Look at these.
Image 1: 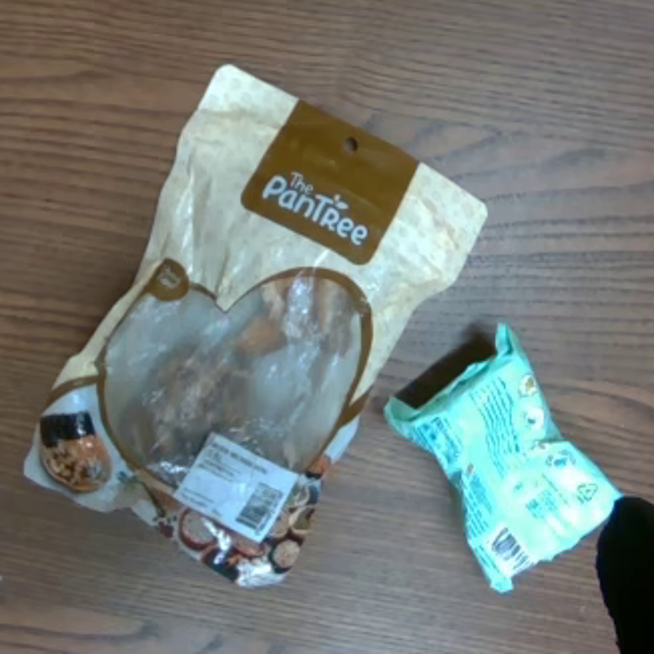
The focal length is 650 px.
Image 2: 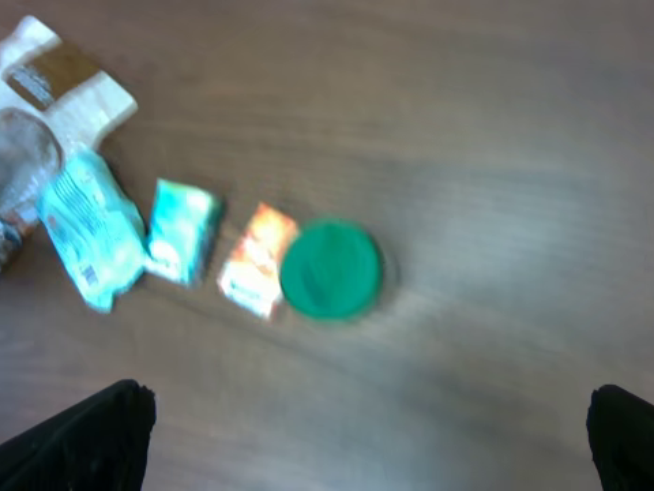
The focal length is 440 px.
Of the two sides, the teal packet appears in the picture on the left.
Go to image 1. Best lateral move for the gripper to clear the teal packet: left.
